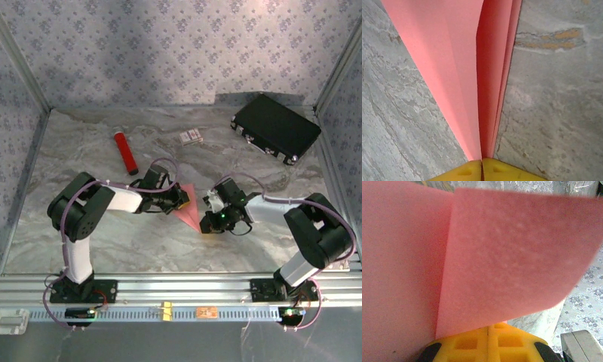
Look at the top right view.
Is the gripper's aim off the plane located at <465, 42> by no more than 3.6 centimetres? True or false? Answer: False
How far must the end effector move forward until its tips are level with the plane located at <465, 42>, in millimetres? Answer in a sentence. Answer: Ignoring sideways offset, the plane located at <465, 42> is ahead of the fingertips along the tool axis by 14 millimetres.
